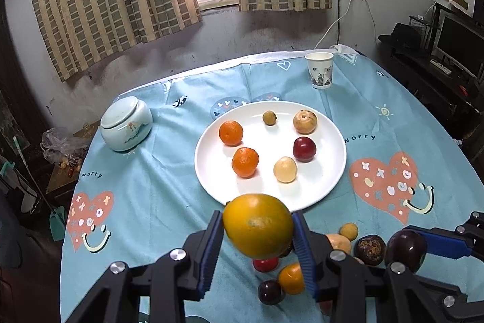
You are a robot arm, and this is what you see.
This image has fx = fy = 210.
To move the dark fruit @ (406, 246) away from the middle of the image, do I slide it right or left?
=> Right
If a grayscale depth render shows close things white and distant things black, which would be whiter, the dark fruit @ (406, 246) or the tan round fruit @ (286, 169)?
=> The dark fruit
